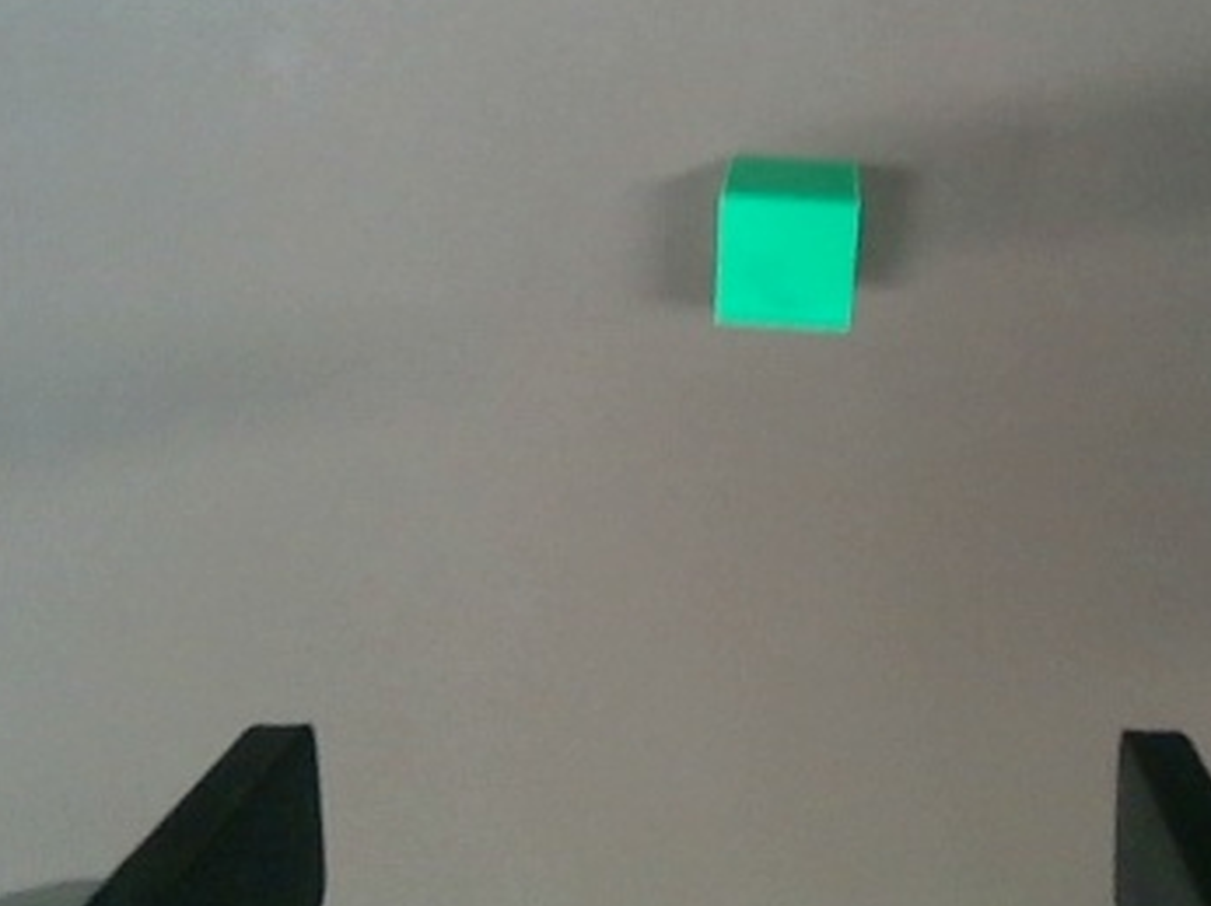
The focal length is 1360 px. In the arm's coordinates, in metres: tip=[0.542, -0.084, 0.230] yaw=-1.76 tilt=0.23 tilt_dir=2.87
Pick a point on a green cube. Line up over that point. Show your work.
Green cube: pixel (792, 243)
Spot straight below the gripper: (778, 313)
Error right in the picture ≈ 0.003 m
Error up in the picture ≈ 0.019 m
Picture right, in the arm's axes = (cos(yaw), sin(yaw)) = (cos(-1.76), sin(-1.76)) = (-0.188, -0.982)
Picture up, in the arm's axes = (-sin(yaw), cos(yaw)) = (0.982, -0.188)
Move = error right × picture right + error up × picture up = 0.003 × (-0.188, -0.982) + 0.019 × (0.982, -0.188) = (0.018, -0.007) m
Goal = tip + move = (0.542, -0.084) + (0.018, -0.007) = (0.560, -0.091) m
Length of the move = √(0.018² + (-0.007)²) = 0.019 m
Already lined up (within 0.02 m)? 0.019 < 0.02, so yes
